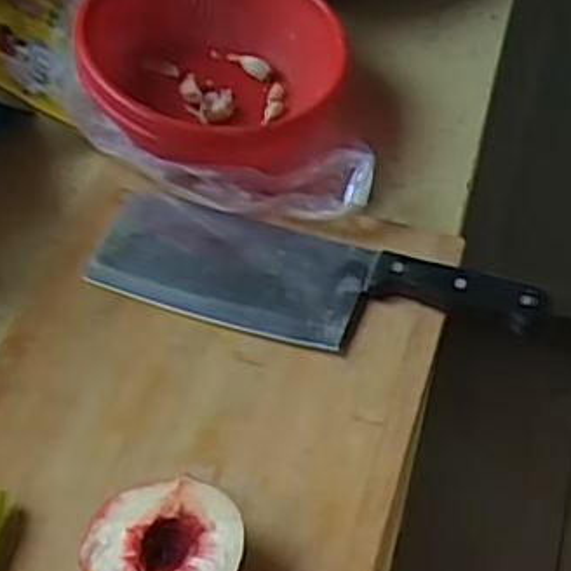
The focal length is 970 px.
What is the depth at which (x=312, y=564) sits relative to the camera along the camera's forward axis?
0.506 m

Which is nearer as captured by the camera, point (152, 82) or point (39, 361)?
point (39, 361)

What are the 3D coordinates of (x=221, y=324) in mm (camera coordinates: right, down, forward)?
(-37, 23, 569)

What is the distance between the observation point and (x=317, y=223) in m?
0.606

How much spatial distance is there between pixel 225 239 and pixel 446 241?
13.9 cm

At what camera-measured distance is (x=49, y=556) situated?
0.506 m

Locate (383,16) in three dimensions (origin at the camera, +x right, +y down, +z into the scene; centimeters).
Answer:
(7.2, -19.4, 71.8)

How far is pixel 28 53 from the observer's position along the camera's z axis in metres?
0.641

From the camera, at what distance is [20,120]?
65.5cm

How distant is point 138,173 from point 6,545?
0.806 ft

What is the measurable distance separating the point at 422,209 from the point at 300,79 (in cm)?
11.9

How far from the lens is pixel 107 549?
0.470 m

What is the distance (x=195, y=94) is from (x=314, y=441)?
241 mm

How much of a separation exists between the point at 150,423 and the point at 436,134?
28.5 centimetres

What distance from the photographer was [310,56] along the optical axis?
0.648 metres

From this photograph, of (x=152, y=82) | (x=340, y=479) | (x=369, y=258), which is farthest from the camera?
(x=152, y=82)

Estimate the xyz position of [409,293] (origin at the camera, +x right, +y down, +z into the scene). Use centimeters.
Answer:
(7.5, 0.5, 57.9)

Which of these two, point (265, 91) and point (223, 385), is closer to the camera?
point (223, 385)

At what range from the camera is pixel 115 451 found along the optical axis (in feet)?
1.753

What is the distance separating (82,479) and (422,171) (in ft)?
1.001

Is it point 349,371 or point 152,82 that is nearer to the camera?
point 349,371

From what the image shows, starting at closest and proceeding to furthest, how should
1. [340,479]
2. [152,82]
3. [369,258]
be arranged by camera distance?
[340,479] < [369,258] < [152,82]

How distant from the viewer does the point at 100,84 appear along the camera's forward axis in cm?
59.2
